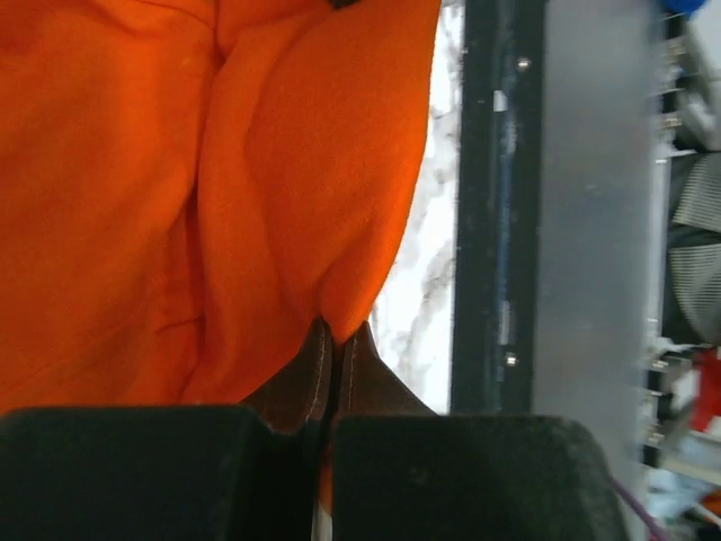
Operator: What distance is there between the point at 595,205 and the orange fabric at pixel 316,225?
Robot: 45.2 centimetres
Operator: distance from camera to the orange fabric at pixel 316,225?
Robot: 13.3 centimetres
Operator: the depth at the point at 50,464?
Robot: 3.1 centimetres
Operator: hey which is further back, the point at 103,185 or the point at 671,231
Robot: the point at 671,231
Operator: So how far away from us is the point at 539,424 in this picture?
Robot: 3.3 centimetres
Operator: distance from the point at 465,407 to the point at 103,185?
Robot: 27.3 centimetres
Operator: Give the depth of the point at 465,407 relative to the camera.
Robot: 32.4 centimetres
